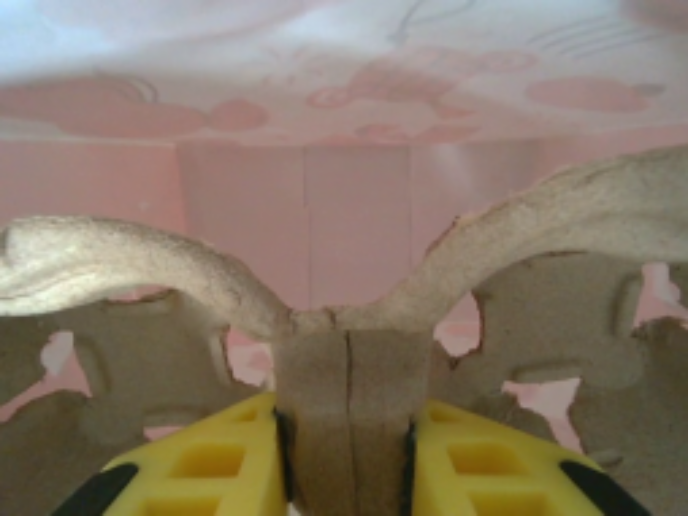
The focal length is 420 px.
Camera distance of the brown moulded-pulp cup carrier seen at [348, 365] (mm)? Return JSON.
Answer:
{"result_mm": 71}
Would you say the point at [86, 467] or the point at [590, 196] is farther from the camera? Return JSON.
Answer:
{"result": "point at [86, 467]"}
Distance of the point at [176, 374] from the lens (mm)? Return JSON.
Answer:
{"result_mm": 104}
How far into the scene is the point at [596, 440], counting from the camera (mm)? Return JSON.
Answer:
{"result_mm": 98}
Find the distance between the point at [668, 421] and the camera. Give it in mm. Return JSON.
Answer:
{"result_mm": 94}
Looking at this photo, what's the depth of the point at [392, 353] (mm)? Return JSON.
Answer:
{"result_mm": 71}
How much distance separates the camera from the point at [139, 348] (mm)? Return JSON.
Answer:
{"result_mm": 100}
